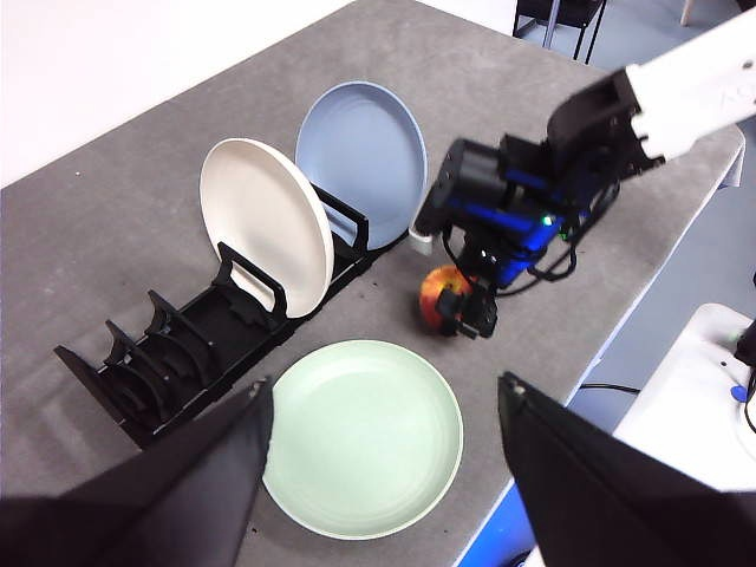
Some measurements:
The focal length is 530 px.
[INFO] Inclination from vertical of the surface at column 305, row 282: 28 deg
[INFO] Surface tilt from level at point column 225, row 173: 83 deg
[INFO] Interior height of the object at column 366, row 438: 21 millimeters
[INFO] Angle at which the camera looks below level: 52 deg
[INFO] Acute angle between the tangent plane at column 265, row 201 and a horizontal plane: 73 deg
